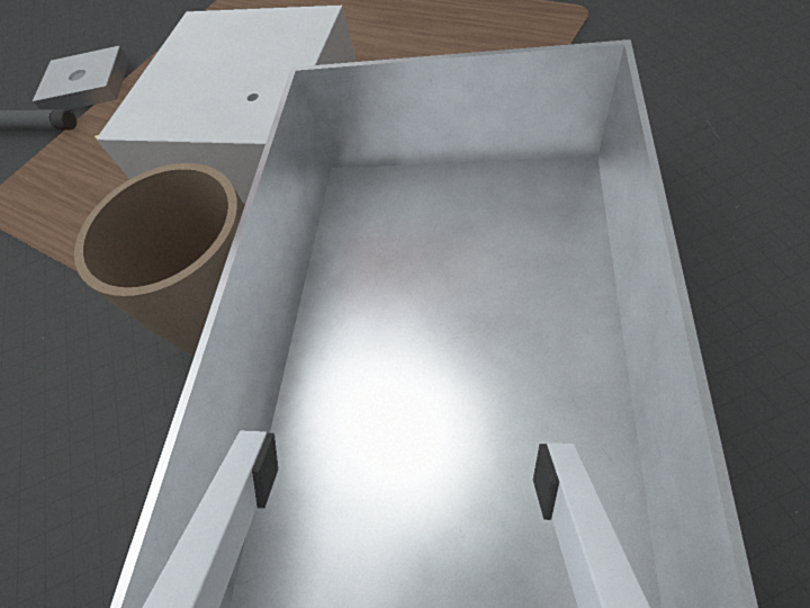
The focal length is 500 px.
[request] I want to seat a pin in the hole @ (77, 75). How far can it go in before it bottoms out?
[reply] approximately 0.003m
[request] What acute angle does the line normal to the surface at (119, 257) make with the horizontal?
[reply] approximately 2°
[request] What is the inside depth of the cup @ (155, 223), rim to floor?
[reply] approximately 0.086m
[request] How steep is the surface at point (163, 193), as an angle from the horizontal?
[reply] approximately 89°
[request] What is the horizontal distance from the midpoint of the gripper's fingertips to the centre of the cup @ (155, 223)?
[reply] approximately 0.188m
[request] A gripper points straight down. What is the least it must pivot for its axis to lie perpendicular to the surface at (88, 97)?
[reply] approximately 90°
